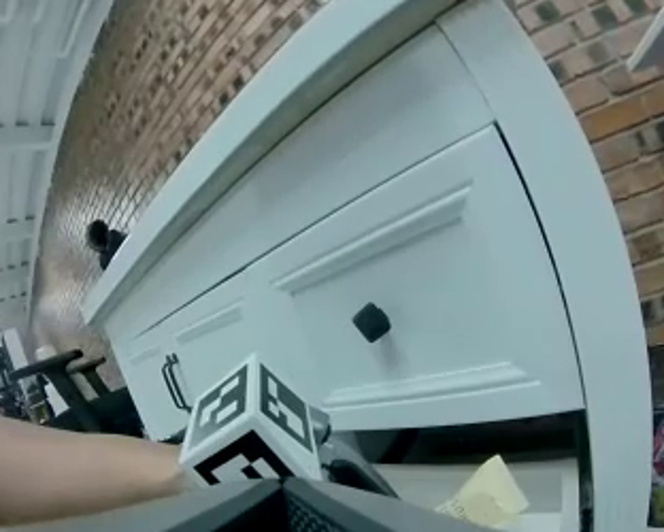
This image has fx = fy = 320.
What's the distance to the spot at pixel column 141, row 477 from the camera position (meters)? 0.167 m or so.
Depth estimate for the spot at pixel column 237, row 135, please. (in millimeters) About 307 mm from the camera.
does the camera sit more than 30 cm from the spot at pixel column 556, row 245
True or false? False.
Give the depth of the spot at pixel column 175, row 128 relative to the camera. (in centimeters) 115.4 cm.
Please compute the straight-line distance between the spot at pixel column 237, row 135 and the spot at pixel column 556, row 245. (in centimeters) Close to 28.9 cm.
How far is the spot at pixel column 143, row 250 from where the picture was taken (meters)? Its depth is about 0.447 m.
